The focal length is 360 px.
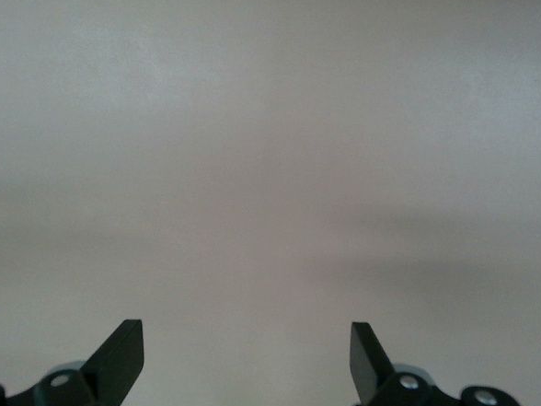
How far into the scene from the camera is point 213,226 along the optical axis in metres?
0.58

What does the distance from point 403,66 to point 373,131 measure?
0.10m

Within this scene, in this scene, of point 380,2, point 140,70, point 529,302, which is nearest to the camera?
point 380,2

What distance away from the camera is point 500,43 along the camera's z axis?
1.633ft

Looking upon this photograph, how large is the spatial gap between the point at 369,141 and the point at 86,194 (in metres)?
0.46

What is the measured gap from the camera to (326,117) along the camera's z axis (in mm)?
532

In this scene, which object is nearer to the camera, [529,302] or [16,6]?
[16,6]

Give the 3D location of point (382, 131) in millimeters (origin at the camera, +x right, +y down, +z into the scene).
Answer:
(168, -108, 532)

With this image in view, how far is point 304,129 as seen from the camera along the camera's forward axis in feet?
1.76

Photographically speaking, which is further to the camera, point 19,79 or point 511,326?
point 511,326

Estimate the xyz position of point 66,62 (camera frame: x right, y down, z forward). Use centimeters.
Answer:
(-30.7, -21.2, 53.2)

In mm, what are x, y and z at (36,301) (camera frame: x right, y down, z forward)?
(-408, 172, 620)

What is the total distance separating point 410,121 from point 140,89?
1.342ft

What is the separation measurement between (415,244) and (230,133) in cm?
34.1

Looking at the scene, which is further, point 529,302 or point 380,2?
point 529,302

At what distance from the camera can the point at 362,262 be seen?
1.894ft

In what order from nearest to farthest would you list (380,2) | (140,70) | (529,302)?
(380,2) → (140,70) → (529,302)

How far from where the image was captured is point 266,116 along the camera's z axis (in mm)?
536

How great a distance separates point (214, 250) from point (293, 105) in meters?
0.26

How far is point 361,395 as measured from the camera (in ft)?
0.43

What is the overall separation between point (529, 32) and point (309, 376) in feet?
2.08

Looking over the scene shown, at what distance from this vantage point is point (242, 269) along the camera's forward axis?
0.59 meters

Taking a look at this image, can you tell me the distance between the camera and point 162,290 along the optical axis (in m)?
0.60
